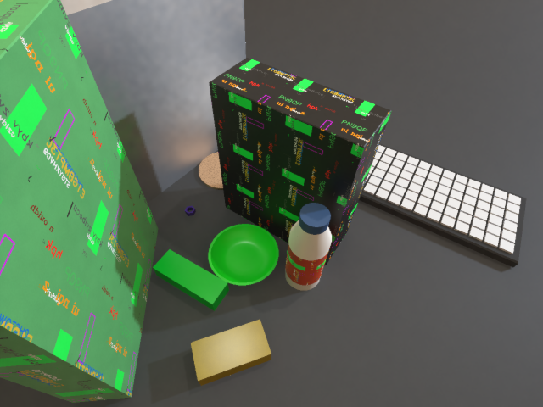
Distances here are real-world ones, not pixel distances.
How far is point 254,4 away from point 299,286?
90.6 centimetres

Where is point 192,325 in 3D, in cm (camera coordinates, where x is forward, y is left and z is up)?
(37.0, 9.0, -13.9)

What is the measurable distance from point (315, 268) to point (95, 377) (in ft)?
0.73

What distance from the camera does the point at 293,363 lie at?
1.139ft

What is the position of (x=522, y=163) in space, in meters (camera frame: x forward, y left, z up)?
(0.557, -0.430, 0.069)

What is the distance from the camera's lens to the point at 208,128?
50.9cm

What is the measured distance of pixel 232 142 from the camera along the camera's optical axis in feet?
1.20

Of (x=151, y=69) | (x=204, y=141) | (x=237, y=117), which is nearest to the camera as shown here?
(x=237, y=117)

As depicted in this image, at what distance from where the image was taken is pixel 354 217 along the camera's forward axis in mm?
473

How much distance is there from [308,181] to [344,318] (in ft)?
0.56

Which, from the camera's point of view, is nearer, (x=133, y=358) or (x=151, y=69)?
(x=133, y=358)

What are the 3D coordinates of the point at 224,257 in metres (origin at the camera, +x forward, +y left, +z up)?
(0.421, 0.061, -0.070)

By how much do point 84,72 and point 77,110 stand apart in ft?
0.12

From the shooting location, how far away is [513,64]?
779 millimetres

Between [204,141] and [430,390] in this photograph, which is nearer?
[430,390]

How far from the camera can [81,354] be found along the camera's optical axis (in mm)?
235

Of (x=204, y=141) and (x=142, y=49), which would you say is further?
(x=204, y=141)

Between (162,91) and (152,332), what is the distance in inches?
11.30

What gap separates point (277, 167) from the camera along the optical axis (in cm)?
34.8

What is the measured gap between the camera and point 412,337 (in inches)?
14.46

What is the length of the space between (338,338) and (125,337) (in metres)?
0.22

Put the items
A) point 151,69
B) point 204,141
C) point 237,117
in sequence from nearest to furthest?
point 237,117 < point 151,69 < point 204,141

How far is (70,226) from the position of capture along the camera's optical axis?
0.23m
